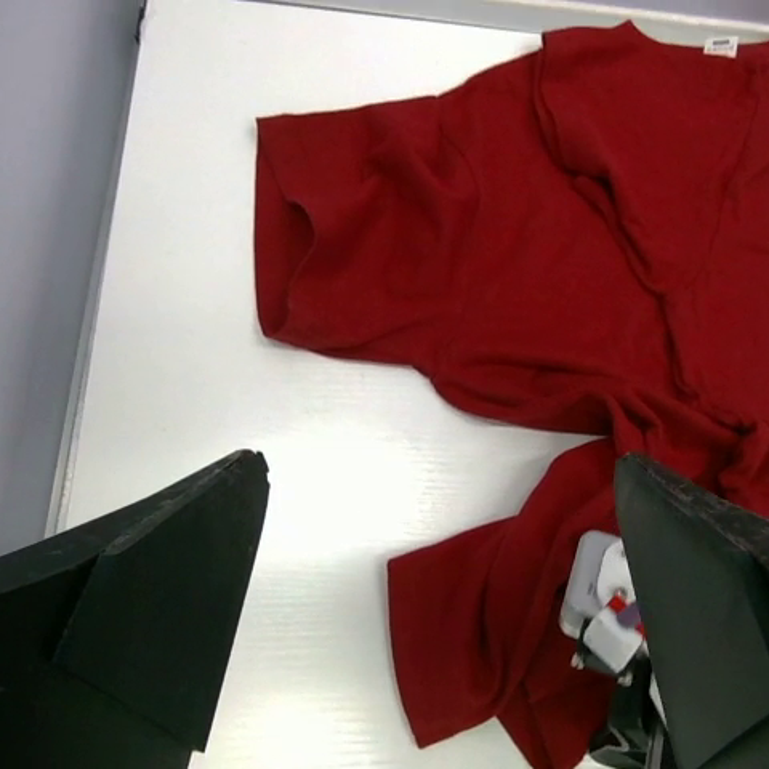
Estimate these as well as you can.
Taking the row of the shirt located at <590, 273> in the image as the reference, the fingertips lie below it.
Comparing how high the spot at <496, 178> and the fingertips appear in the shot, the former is higher.
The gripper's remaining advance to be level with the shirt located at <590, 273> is 10.0 inches.
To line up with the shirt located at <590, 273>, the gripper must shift right.
